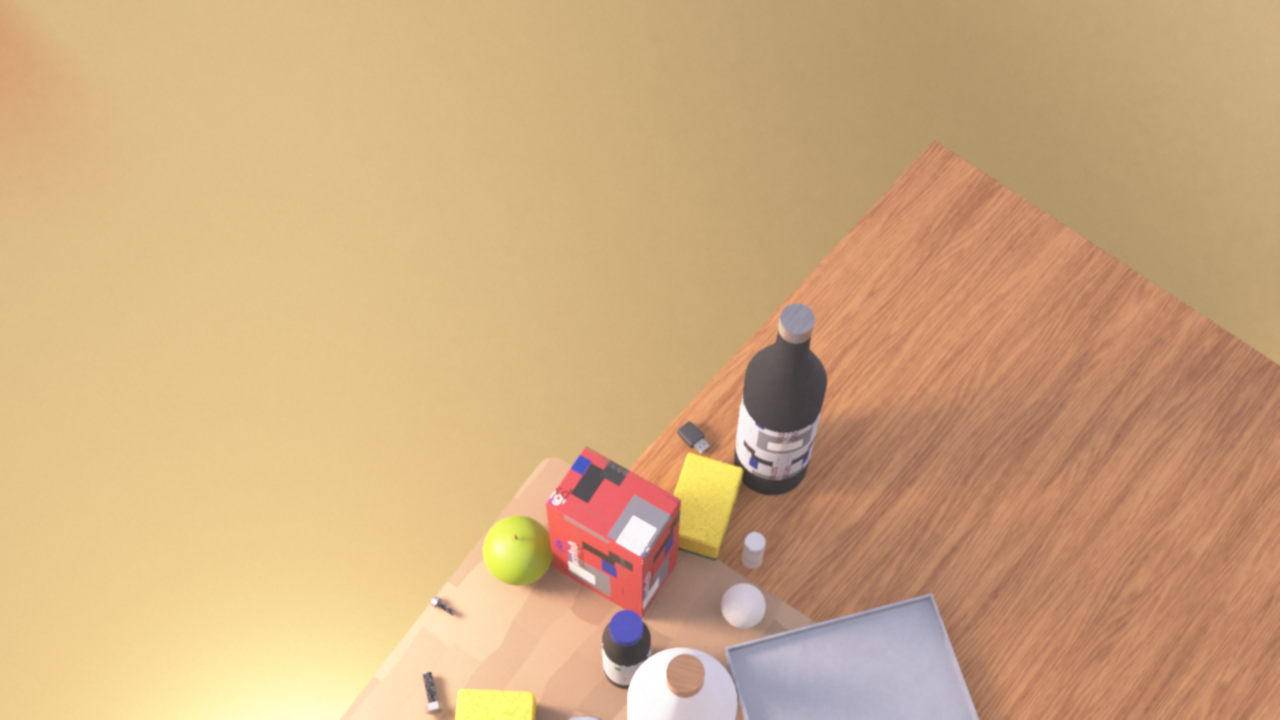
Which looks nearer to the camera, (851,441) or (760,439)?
(760,439)

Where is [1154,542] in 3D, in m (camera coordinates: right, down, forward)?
(0.514, 0.182, 1.591)

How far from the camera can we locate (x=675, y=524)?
146.7 centimetres

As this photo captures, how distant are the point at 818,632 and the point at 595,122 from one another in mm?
1256

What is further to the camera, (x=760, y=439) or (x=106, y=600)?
(x=106, y=600)

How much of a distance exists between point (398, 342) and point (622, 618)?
1.07 meters

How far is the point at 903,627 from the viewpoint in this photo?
1.55 m

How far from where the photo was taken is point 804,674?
1.52 m

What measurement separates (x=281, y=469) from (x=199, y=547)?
158 millimetres

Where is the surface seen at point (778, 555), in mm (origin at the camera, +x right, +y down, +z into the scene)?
(138, 194, 1583)

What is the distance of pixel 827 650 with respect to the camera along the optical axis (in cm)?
153.5

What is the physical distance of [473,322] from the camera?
241.7 cm

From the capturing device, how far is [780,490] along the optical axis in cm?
160.3

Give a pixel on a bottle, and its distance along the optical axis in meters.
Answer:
(625, 647), 1.428 meters

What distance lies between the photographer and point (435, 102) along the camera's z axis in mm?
2607

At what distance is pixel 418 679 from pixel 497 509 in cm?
75.8

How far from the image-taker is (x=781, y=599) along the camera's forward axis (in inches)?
61.49

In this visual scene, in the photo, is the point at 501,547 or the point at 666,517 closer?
the point at 666,517
